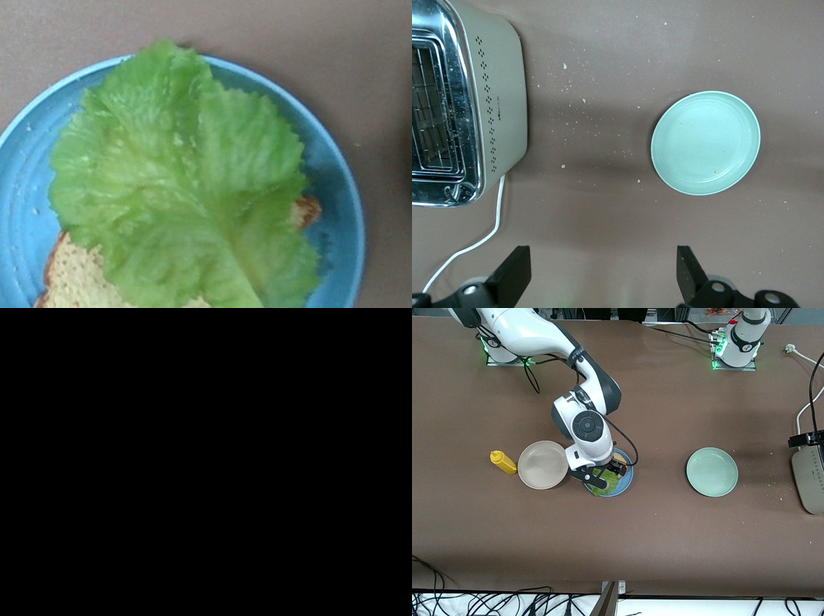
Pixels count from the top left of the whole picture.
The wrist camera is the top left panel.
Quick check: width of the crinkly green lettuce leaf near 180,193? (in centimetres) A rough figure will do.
About 15 centimetres across.
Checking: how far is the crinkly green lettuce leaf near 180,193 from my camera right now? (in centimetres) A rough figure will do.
The depth is 25 centimetres.
